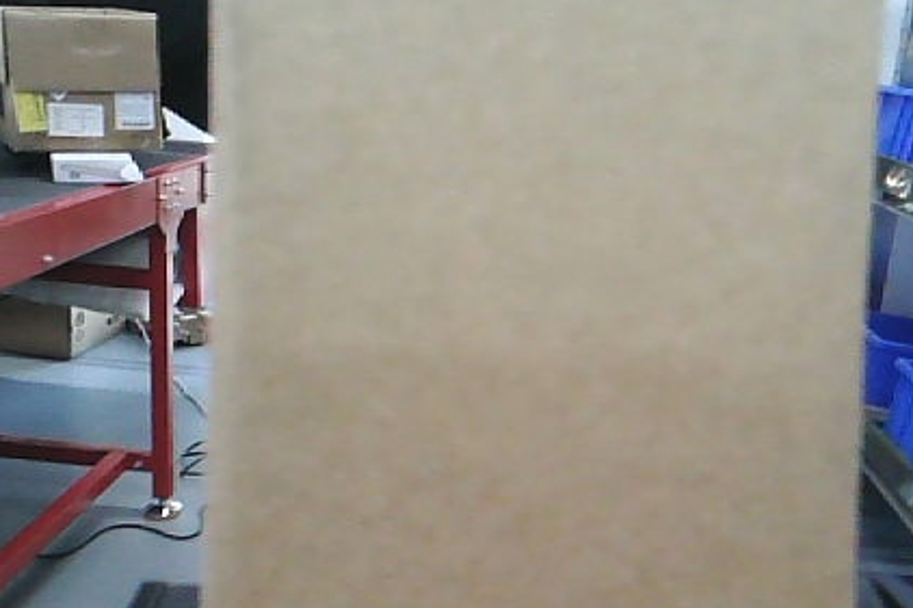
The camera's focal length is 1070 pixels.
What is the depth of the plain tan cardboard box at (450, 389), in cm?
8.0
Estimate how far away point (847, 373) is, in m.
0.078
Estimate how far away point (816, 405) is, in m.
0.078
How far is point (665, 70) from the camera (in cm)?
7.9
